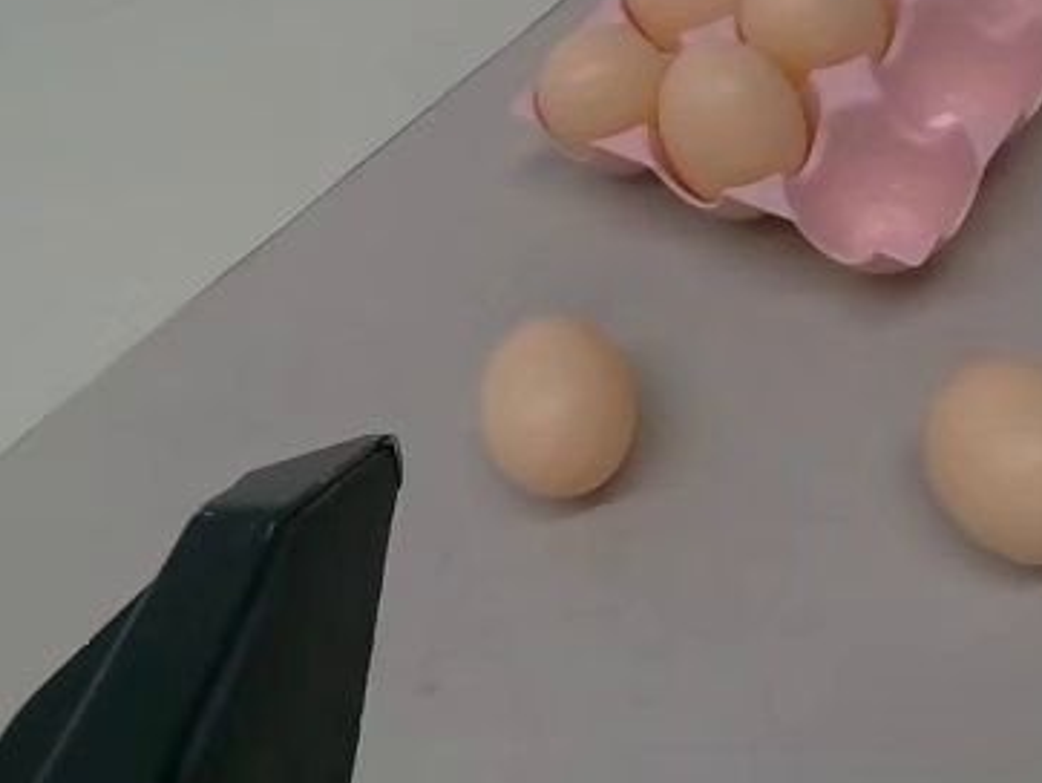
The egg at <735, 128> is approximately 4 cm in width.
